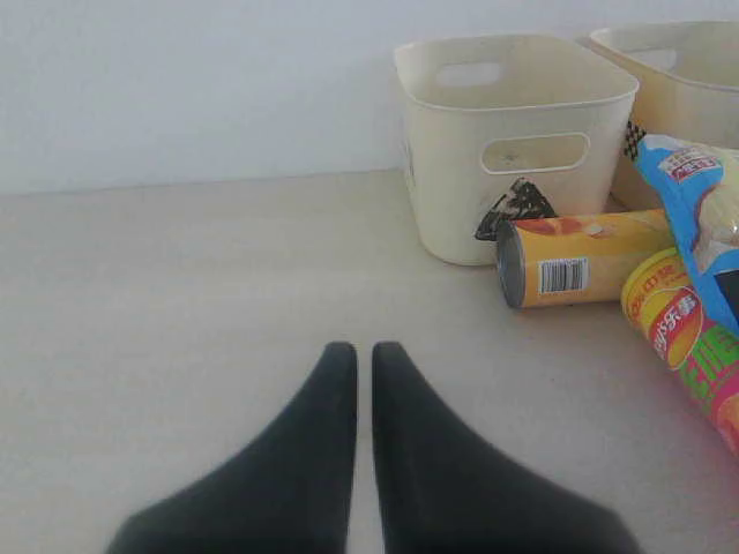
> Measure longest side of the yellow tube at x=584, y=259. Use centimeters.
11 centimeters
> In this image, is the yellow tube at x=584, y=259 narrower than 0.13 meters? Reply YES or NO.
YES
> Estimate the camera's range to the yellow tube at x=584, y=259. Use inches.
16 inches
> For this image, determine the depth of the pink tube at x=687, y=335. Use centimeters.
33 centimeters
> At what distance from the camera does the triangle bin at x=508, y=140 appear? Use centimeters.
42 centimeters
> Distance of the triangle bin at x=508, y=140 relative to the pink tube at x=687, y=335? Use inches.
7 inches
